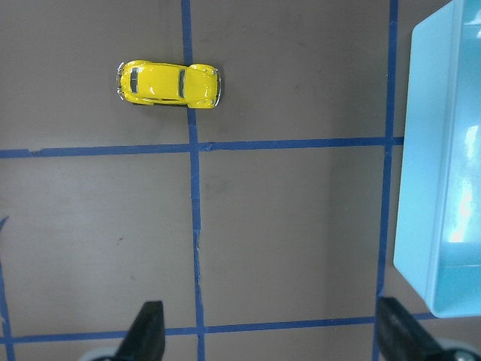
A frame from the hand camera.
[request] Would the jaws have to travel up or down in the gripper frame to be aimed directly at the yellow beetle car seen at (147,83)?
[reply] up
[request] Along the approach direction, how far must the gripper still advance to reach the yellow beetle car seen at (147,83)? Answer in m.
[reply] 0.223m
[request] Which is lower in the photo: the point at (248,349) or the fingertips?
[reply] the point at (248,349)
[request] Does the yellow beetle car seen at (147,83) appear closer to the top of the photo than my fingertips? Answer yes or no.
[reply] yes
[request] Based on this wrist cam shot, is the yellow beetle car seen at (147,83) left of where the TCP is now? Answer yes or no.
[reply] yes
